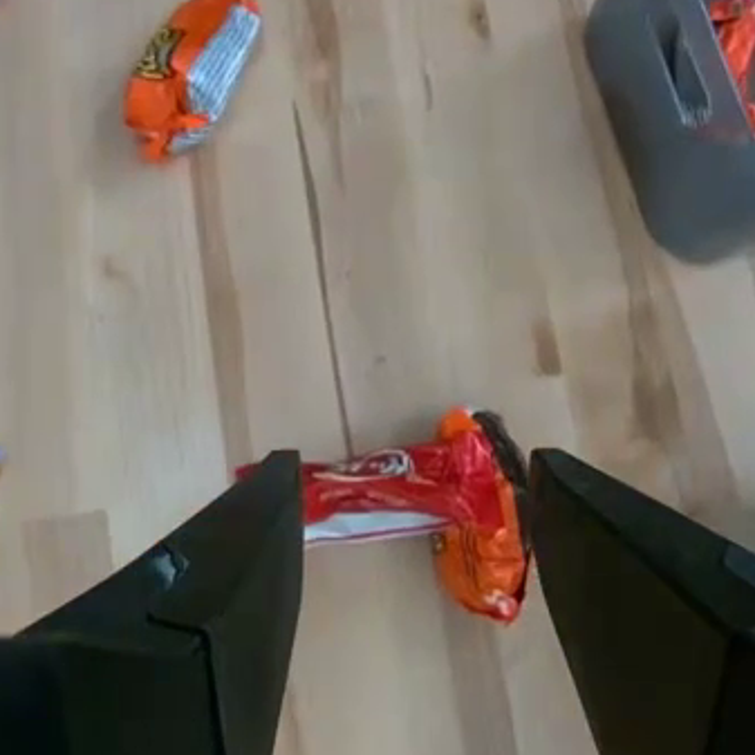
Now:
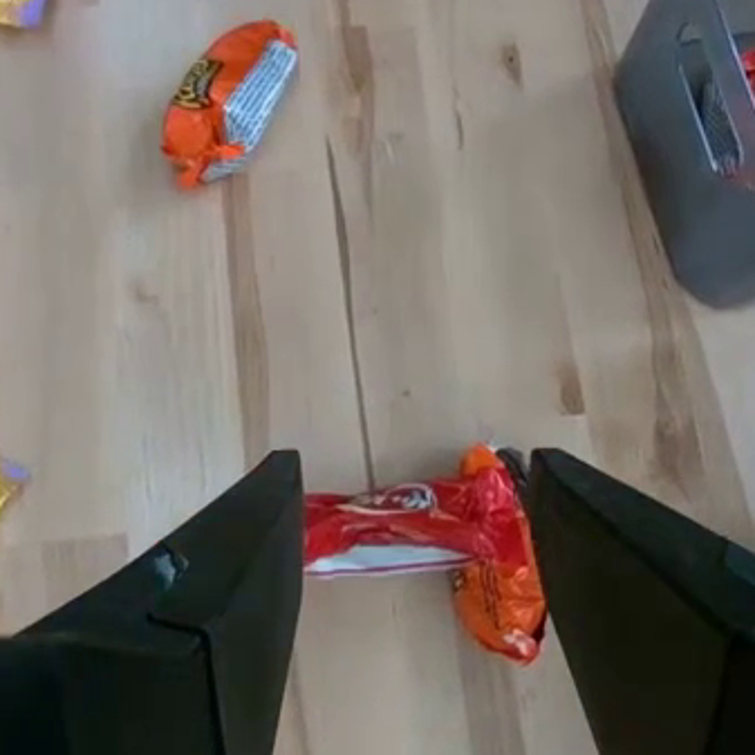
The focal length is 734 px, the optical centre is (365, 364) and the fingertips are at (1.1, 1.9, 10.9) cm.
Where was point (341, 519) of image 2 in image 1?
[319, 487]
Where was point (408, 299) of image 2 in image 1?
[381, 264]
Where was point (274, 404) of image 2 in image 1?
[249, 375]
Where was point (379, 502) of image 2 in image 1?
[356, 469]
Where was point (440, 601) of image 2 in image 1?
[420, 565]
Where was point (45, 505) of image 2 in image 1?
[23, 484]
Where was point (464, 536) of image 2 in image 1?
[442, 500]
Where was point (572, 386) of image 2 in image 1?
[548, 347]
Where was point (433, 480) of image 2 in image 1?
[410, 445]
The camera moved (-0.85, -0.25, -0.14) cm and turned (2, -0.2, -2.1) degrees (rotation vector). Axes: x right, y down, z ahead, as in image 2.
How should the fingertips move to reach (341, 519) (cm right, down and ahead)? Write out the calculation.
Same point in image 1: (319, 487)
Lens distortion: small
Without the rotation = (319, 487) rotated by (-2, 0.2, 2.1) degrees = (316, 512)
Parallax in x = 316 - 341 = -25 px
Pixels from centre = 316 - 365 = -49 px
Depth = (focal length * move right - pixels from centre * move ahead) / parallax = (734 * (-0.85) - (-49) * (-0.14)) / (-25) = (-623.9 - 6.86) / (-25) = -630.76 / (-25) = 25.2 cm
Right of the camera = (x - centre x) * depth / focal length = (341 - 365) * 25.2 / 734 = -0.8 cm
Down from the camera = (y - centre y) * depth / focal length = (519 - 364) * 25.2 / 734 = 5.3 cm
From the fingertips = (right, down, depth) - fingertips = (-0.8, 5.3, 25.2) - (1.1, 1.9, 10.9) = (-1.9, 3.4, 14.3) cm
Between the fingers? no
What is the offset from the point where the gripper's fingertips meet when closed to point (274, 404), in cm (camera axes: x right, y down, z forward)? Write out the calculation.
Same point in image 1: (249, 375)
Lens distortion: small
Without the rotation = (249, 375) rotated by (-2, 0.2, 2.1) degrees = (251, 396)
Parallax in x = 251 - 274 = -23 px
Pixels from centre = 251 - 365 = -114 px
Depth = (focal length * move right - pixels from centre * move ahead) / parallax = (734 * (-0.85) - (-114) * (-0.14)) / (-23) = (-623.9 - 15.96) / (-23) = -639.86 / (-23) = 27.8 cm
Right of the camera = (x - centre x) * depth / focal length = (274 - 365) * 27.8 / 734 = -3.4 cm
Down from the camera = (y - centre y) * depth / focal length = (404 - 364) * 27.8 / 734 = 1.5 cm
From the fingertips = (right, down, depth) - fingertips = (-3.4, 1.5, 27.8) - (1.1, 1.9, 10.9) = (-4.5, -0.4, 16.9) cm
Between the fingers? no
